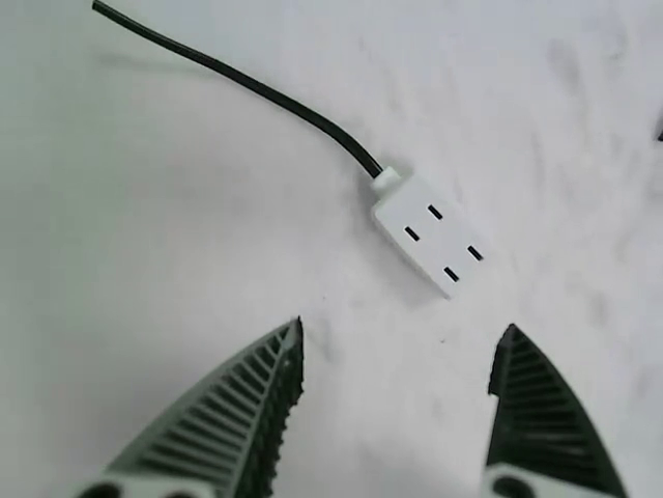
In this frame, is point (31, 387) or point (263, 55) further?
point (31, 387)

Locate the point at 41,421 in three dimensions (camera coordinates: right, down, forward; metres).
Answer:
(-0.153, 0.090, 0.246)

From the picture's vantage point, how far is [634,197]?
0.627 ft

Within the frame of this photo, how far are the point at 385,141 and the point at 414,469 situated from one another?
150 mm

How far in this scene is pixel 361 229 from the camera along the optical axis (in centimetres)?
20.9

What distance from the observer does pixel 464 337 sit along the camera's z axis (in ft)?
0.679

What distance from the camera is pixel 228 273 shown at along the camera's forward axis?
0.724ft

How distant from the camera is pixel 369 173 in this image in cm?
20.1

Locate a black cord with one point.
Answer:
(262, 90)

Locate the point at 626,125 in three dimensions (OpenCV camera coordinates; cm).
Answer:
(11.8, -5.0, 18.8)

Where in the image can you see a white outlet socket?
[431, 233]

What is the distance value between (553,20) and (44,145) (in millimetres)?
236

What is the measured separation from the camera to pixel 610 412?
0.203 meters

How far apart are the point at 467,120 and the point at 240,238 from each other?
0.113 m

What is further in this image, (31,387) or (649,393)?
(31,387)

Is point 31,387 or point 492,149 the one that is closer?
point 492,149

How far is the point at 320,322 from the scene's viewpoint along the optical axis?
216 mm

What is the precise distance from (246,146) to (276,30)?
0.051m

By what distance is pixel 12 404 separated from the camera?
247mm
